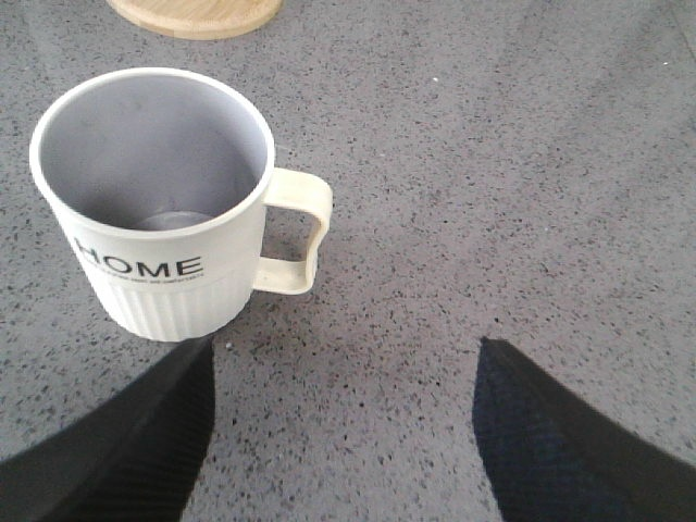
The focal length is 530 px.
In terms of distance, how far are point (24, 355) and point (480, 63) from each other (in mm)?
353

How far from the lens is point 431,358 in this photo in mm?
273

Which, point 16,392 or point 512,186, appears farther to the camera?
point 512,186

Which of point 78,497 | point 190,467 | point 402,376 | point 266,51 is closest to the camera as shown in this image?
point 78,497

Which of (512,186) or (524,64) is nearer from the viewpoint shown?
(512,186)

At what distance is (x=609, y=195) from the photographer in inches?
14.11

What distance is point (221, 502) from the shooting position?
0.726ft

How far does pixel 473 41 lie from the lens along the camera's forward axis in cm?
42.3

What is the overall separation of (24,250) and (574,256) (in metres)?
0.303

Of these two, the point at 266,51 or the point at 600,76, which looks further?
the point at 600,76

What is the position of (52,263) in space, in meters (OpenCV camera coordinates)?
(-0.144, 0.008, 0.267)

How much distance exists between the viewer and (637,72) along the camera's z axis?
1.443 ft

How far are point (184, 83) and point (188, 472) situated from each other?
16.7 centimetres

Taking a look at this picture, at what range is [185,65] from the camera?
0.355 meters

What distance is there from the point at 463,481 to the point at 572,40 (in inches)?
14.56

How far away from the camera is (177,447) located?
0.302 ft

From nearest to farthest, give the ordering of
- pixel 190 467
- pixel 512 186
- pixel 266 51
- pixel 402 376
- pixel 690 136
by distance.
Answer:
pixel 190 467
pixel 402 376
pixel 512 186
pixel 266 51
pixel 690 136

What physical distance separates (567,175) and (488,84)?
92 mm

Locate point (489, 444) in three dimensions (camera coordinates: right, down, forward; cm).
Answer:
(2.9, 3.9, 10.7)

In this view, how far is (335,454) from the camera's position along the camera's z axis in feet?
0.786

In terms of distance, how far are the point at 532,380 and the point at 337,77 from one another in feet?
1.041

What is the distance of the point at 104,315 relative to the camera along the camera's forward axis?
25.7 cm

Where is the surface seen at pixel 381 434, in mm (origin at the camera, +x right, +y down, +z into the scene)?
(17, 86, 248)
